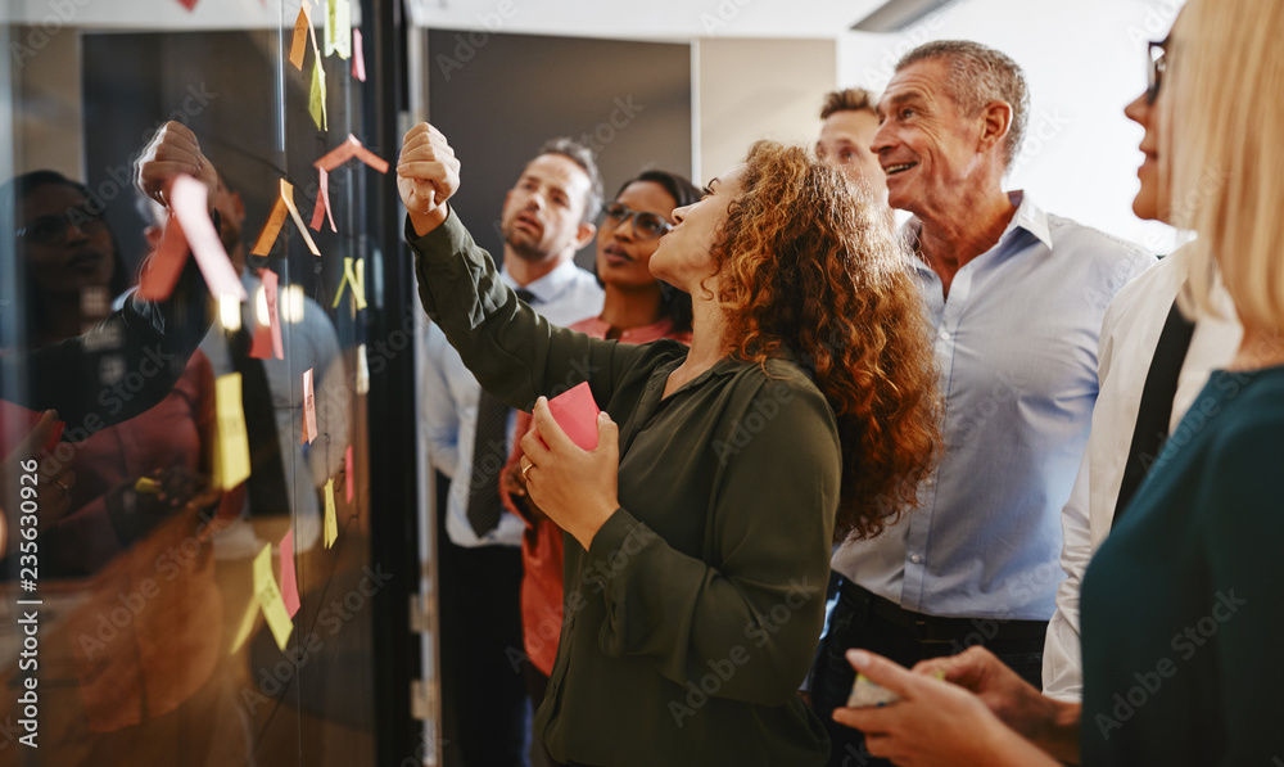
range to the light blue dress shirt at x=1002, y=423:
124 cm
point x=1199, y=81 compared to the magenta sticky note at x=289, y=574, nearer:
point x=1199, y=81
camera depth of the yellow sticky note at x=230, y=433:
64 cm
extra camera distance the orange sticky note at x=204, y=237 compared to point x=25, y=117:
18 cm
farther target (point x=53, y=154, point x=1234, y=172):
point x=1234, y=172
